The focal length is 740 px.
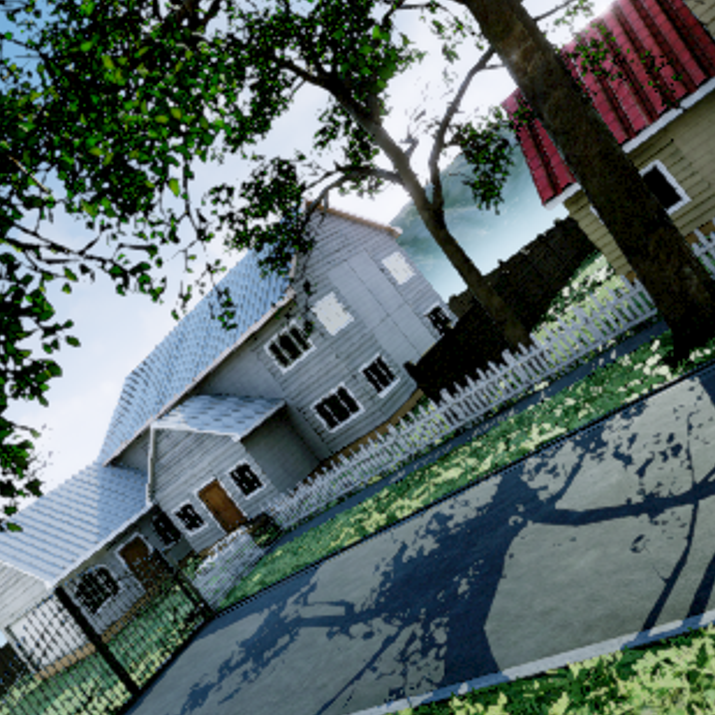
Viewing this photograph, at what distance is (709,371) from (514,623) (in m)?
6.04

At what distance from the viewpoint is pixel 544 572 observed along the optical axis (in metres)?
9.92

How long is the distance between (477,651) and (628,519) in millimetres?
2529

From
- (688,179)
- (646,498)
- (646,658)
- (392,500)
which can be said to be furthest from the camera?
(688,179)

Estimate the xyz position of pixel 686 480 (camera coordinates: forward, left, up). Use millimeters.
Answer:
(9826, -3944, -1540)

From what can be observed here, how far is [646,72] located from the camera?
20.2 meters

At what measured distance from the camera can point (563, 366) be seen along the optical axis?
18.9 meters

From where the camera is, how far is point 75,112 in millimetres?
10776

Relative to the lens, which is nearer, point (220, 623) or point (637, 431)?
point (637, 431)

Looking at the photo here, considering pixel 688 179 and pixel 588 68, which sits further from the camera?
pixel 588 68

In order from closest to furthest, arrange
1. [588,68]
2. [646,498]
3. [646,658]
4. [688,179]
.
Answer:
[646,658] → [646,498] → [688,179] → [588,68]

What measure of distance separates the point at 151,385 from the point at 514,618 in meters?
28.6

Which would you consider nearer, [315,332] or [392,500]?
[392,500]

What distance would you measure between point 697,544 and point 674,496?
1376mm

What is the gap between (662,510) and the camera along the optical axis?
9485 mm

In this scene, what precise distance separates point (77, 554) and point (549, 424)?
21140 millimetres

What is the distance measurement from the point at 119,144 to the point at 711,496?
7.46 m

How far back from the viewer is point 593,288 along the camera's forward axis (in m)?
26.5

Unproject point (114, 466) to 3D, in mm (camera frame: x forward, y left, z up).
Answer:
(35048, 12121, -5397)

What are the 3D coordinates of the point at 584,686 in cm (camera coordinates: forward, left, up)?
(720, -206, -309)

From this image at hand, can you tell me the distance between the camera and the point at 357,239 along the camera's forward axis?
1329 inches

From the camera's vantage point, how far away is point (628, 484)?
1078cm

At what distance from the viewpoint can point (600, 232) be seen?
22420 millimetres
